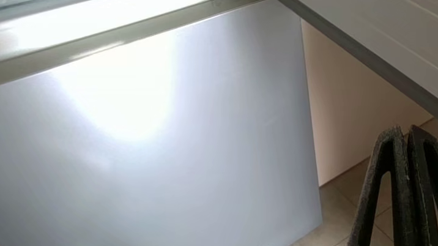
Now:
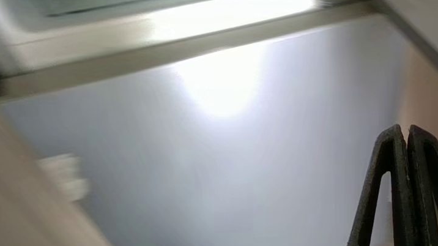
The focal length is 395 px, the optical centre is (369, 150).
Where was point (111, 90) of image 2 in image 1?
out of view
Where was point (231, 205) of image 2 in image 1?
[154, 207]
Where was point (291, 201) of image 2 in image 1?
[217, 194]
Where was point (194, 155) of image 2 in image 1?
[104, 159]
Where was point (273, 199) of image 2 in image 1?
[198, 195]
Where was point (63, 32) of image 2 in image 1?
out of view
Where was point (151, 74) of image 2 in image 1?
[39, 80]
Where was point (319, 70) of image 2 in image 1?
[220, 58]
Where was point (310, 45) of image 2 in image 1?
[206, 35]
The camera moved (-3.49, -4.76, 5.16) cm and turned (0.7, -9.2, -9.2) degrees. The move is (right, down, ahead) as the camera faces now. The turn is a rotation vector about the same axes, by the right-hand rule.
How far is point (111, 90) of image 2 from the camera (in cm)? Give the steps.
Match in image 1: out of view, so can't triangulate
Estimated depth ≈ 55.5 cm
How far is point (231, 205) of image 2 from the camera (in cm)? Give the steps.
Match in image 1: (154, 207)
Lens distortion: small
With the camera's turn undone = (154, 207) rotated by (-0.7, 9.2, 9.2) degrees = (224, 180)
Disparity in y = 180 - 205 = -25 px
Pixels from centre = 180 - 150 = 30 px
Depth = (focal length × move down - pixels from centre × move ahead) / disparity = (395 × (-4.76) - 30 × 5.16) / (-25) = (-1880.2 - 154.8) / (-25) = -2035 / (-25) = 81.4 cm
